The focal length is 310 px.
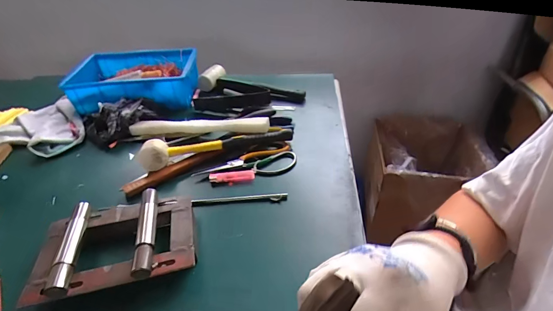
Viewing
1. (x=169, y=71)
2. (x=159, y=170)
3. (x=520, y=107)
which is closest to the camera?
(x=159, y=170)

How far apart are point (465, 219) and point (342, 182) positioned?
0.701 feet

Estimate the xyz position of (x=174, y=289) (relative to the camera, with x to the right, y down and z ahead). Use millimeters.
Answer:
(-128, 168, 385)

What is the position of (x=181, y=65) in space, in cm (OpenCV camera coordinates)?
(-25.5, -24.0, 81.9)

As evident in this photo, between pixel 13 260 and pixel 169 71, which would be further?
pixel 169 71

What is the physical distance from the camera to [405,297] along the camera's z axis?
0.181m

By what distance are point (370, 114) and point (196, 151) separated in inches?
42.10

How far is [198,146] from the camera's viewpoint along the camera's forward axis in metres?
0.574

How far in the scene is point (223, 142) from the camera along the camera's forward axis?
588 millimetres

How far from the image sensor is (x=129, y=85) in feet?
2.310

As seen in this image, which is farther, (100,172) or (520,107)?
(520,107)

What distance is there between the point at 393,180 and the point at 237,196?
0.698 metres

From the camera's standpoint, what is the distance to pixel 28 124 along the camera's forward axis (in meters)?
0.695

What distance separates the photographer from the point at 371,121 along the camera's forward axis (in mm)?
1516

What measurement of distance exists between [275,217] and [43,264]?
0.309 meters

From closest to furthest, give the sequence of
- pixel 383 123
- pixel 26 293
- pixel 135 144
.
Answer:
pixel 26 293 < pixel 135 144 < pixel 383 123

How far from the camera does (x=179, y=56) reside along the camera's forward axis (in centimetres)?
86.3

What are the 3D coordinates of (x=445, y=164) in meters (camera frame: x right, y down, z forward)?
(0.714, 0.038, 1.293)

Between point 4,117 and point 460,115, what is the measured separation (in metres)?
1.473

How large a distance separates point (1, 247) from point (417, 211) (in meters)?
1.081

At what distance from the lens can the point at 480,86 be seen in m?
1.149

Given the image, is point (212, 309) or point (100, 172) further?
point (100, 172)

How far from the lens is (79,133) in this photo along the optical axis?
0.667 metres
